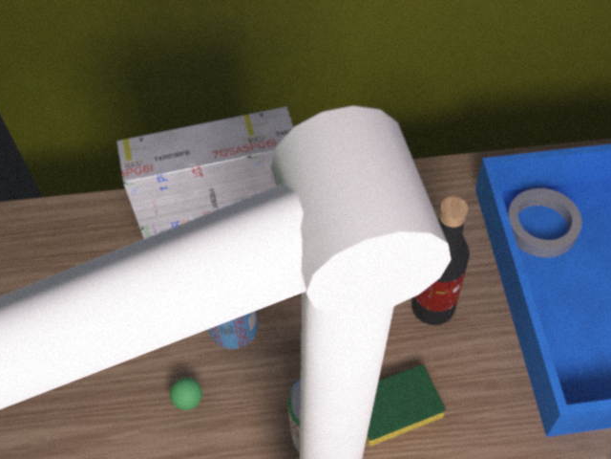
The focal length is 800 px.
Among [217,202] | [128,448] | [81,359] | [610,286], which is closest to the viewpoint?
[81,359]

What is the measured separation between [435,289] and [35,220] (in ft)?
1.94

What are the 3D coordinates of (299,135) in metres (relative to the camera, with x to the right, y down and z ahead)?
(-0.003, -0.046, 0.397)

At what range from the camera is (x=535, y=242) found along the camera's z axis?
110.3 centimetres

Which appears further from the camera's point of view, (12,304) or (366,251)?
(12,304)

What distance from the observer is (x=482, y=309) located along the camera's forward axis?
107.9cm

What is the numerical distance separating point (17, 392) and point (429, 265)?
0.22m

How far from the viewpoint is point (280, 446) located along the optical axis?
0.99m

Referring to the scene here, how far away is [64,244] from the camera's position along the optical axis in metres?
1.16

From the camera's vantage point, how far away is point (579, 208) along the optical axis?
1160mm

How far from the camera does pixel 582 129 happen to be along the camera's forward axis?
1586mm

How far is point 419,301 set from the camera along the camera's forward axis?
103.8 cm

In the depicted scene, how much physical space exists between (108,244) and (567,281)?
0.65m

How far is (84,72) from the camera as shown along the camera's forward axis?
4.338ft

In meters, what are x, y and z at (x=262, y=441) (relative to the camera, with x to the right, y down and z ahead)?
(-0.053, 0.259, 0.990)

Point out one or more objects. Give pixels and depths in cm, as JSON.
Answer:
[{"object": "ball", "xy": [186, 393], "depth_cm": 98.7}, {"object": "bottle", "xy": [449, 285], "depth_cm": 97.9}, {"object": "sponge", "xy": [404, 404], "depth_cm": 98.2}]

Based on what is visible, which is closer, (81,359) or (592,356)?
(81,359)

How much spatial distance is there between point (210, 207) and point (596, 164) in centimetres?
58.1
